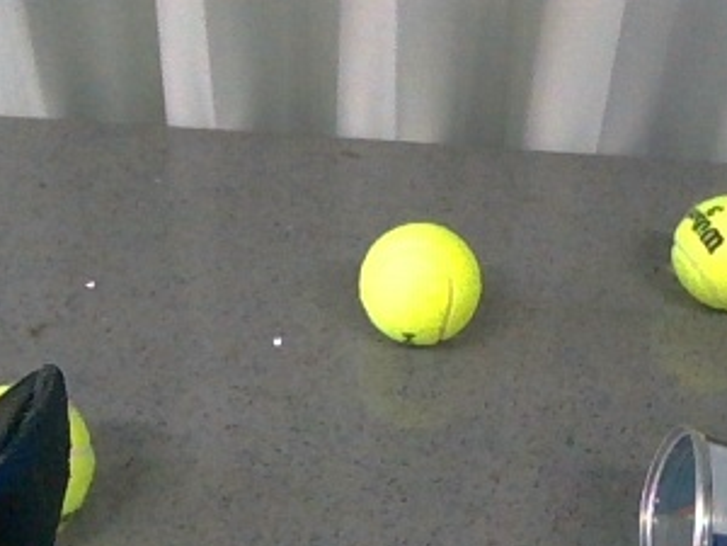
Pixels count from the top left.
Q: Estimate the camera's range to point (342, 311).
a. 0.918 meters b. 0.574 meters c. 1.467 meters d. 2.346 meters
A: b. 0.574 meters
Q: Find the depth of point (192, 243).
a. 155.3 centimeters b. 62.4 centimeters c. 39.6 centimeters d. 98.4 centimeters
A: b. 62.4 centimeters
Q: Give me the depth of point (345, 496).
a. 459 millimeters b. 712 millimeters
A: a. 459 millimeters
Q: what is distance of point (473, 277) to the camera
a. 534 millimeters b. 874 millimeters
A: a. 534 millimeters
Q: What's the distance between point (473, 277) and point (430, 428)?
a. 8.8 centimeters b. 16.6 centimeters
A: a. 8.8 centimeters
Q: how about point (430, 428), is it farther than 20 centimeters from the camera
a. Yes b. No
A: a. Yes
